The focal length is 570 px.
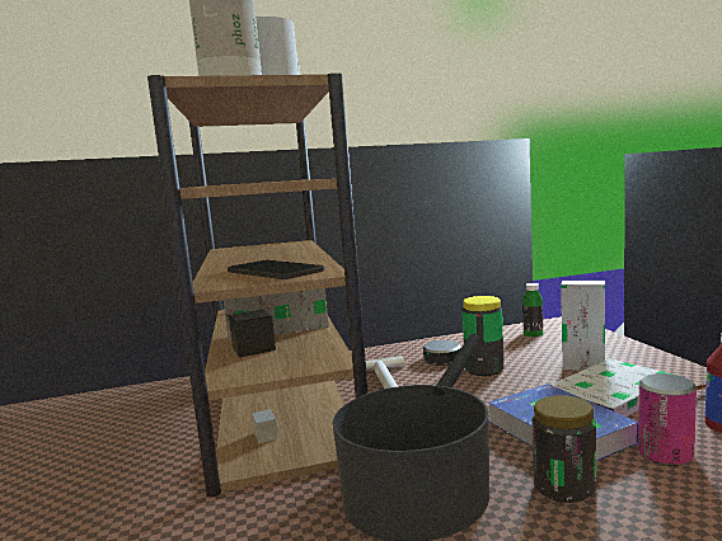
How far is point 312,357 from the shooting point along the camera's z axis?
0.888 meters

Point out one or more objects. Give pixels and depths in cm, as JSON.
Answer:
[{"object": "can", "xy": [440, 352], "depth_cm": 121.6}, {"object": "phone", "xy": [276, 269], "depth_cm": 85.1}, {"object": "jar", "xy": [490, 329], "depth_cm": 111.5}]

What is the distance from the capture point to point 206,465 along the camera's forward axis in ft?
2.589

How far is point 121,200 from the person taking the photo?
1445mm

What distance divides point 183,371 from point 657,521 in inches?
47.86

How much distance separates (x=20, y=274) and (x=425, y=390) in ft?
3.569

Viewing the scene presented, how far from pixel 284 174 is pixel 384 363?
1.970 ft

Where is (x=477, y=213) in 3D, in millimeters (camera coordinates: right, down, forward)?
(348, -168, 1659)

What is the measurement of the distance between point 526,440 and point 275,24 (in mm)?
747

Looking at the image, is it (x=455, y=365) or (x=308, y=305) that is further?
(x=308, y=305)

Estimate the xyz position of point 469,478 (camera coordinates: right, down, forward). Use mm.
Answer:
(129, 246, 655)

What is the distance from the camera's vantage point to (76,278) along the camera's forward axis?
144.9cm

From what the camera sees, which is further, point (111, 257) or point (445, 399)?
point (111, 257)

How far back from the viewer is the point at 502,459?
808 mm

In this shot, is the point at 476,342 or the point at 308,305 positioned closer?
the point at 476,342

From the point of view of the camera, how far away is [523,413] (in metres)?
0.871

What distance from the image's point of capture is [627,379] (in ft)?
3.223

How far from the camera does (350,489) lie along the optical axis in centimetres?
68.3
